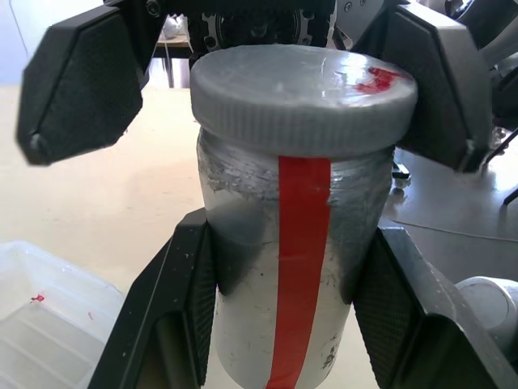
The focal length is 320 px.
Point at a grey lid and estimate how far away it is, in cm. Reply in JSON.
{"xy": [360, 97], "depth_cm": 5.6}
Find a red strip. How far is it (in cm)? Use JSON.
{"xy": [304, 177], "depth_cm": 5.8}
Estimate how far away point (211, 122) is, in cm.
6.0
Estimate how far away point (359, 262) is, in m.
0.074
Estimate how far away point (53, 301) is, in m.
0.200
